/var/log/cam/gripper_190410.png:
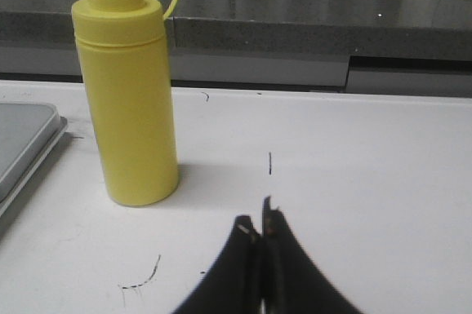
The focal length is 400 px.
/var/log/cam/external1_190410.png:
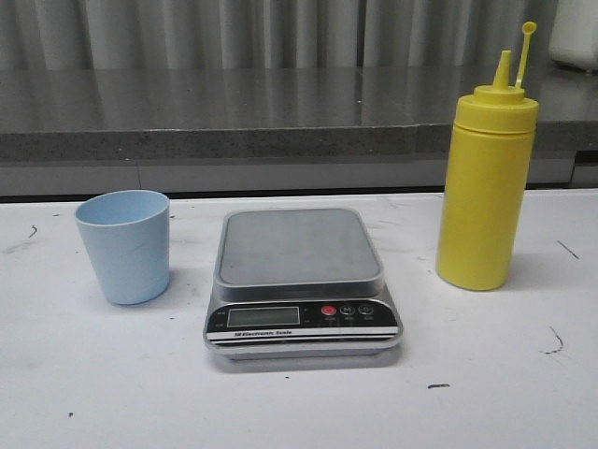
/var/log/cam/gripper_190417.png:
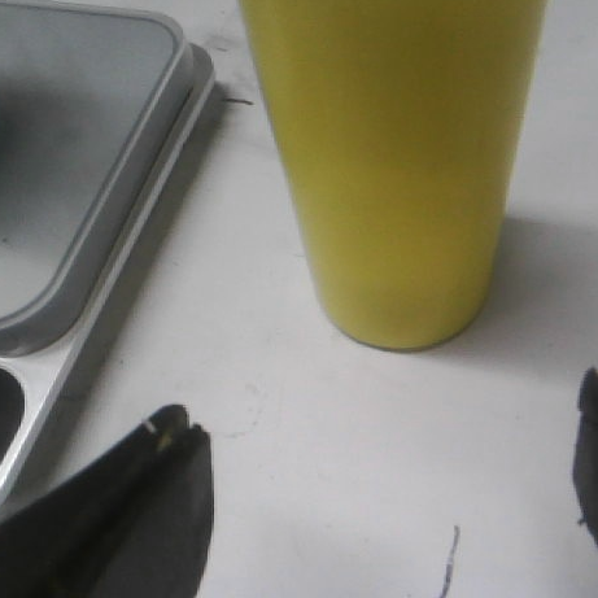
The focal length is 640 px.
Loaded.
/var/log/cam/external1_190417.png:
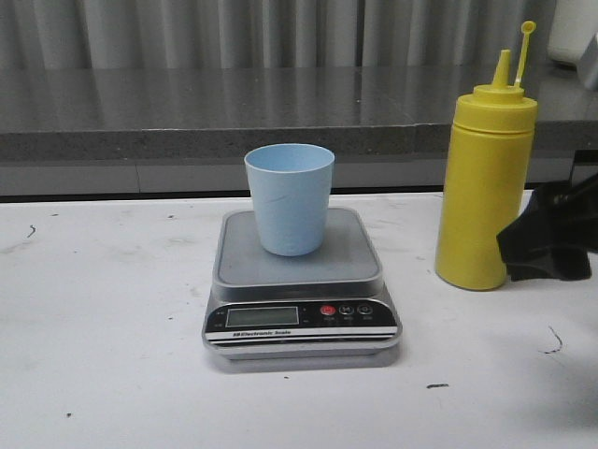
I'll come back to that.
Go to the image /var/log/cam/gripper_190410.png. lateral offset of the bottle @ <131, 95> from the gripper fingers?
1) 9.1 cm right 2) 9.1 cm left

2)

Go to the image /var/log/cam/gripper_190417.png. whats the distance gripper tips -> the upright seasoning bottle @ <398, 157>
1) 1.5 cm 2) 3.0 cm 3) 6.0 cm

3)

